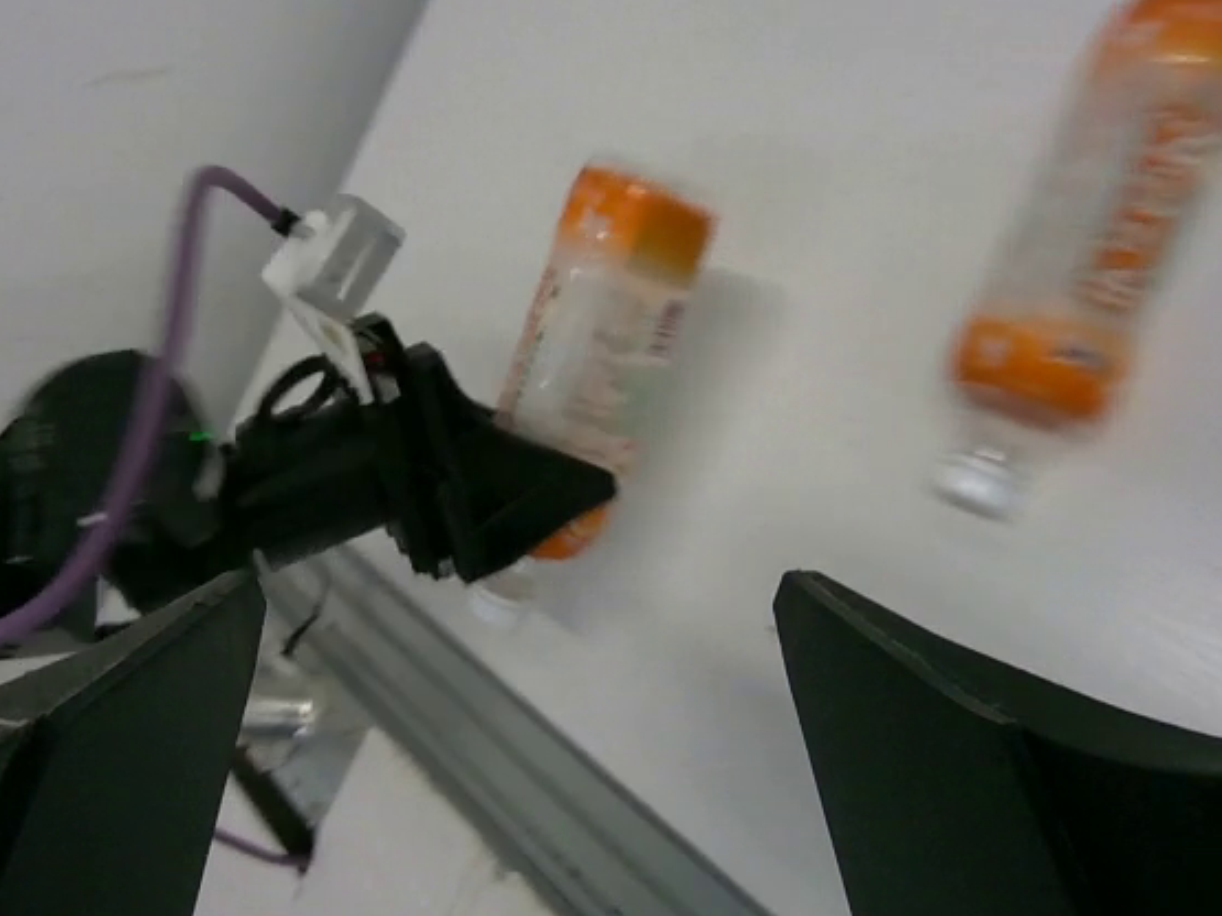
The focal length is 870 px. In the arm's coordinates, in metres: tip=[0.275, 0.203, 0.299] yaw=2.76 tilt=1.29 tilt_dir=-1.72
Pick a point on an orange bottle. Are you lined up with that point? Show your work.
Orange bottle: at (1042, 351)
Spot straight below the gripper: (973, 702)
Offset right in the picture ~ 0.063 m
Offset up in the picture ~ 0.127 m
Picture right, in the arm's axes = (cos(yaw), sin(yaw)) = (cos(2.76), sin(2.76)) = (-0.928, 0.372)
Picture up, in the arm's axes = (-sin(yaw), cos(yaw)) = (-0.372, -0.928)
Move = offset right * picture right + offset up * picture up = 0.063 * (-0.928, 0.372) + 0.127 * (-0.372, -0.928) = (-0.106, -0.094) m
Goal = tip + move = (0.275, 0.203) + (-0.106, -0.094) = (0.169, 0.109) m
Length of the move = sqrt((-0.106)**2 + (-0.094)**2) = 0.142 m
Lined up (within 0.02 m)? 0.142 >= 0.02, so no
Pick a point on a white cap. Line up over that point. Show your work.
White cap: at (974, 481)
Spot straight below the gripper: (973, 702)
Offset right in the picture ~ 0.026 m
Offset up in the picture ~ 0.086 m
Picture right, in the arm's axes = (cos(yaw), sin(yaw)) = (cos(2.76), sin(2.76)) = (-0.928, 0.372)
Picture up, in the arm's axes = (-sin(yaw), cos(yaw)) = (-0.372, -0.928)
Move = offset right * picture right + offset up * picture up = 0.026 * (-0.928, 0.372) + 0.086 * (-0.372, -0.928) = (-0.056, -0.070) m
Goal = tip + move = (0.275, 0.203) + (-0.056, -0.070) = (0.219, 0.133) m
Length of the move = sqrt((-0.056)**2 + (-0.070)**2) = 0.090 m
Lined up already (within 0.02 m)? 0.090 >= 0.02, so no
